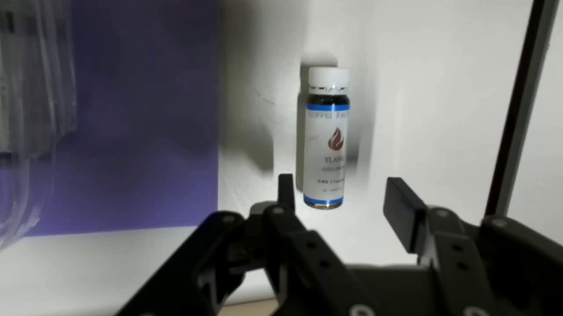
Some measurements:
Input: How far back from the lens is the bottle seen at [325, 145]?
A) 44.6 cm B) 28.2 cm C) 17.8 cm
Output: C) 17.8 cm
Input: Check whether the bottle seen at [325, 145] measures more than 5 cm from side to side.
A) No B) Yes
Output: A) No
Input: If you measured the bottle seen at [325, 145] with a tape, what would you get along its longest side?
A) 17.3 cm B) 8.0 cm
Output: B) 8.0 cm
